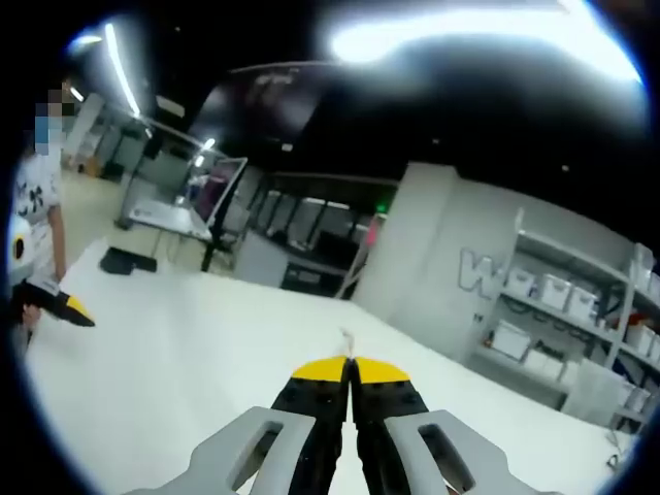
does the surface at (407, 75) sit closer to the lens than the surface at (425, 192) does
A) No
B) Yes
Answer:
B)
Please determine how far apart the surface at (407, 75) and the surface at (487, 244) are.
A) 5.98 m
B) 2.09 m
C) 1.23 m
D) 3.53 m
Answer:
B)
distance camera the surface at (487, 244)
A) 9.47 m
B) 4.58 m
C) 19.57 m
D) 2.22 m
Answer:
D)
